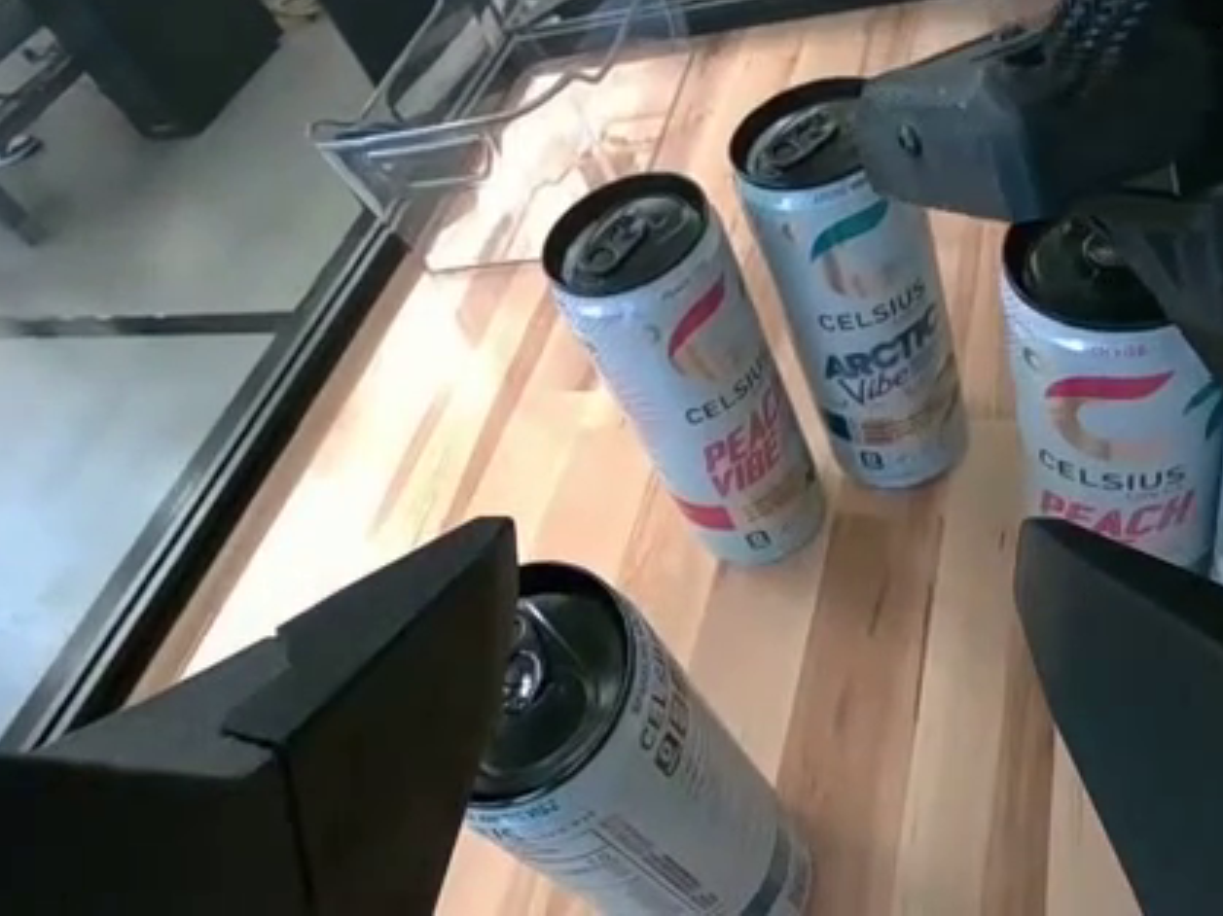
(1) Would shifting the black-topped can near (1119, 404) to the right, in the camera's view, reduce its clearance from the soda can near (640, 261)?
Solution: no
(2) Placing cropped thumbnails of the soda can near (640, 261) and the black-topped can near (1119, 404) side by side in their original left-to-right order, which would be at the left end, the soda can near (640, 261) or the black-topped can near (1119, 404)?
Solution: the soda can
